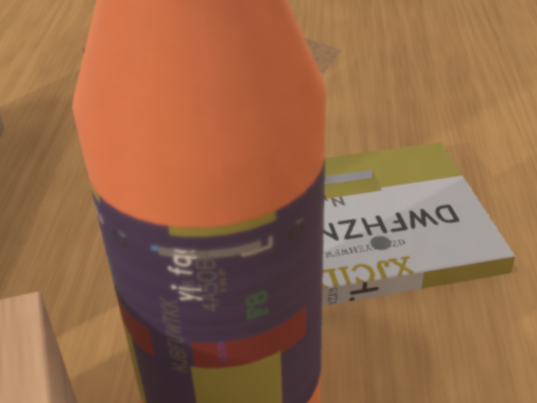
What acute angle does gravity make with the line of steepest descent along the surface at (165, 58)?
Approximately 22°
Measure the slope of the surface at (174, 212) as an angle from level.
Approximately 90°
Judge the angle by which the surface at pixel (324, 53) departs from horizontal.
Approximately 9°
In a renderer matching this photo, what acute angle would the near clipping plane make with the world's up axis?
Approximately 39°
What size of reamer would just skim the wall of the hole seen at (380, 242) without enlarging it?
Approximately 0.7 cm
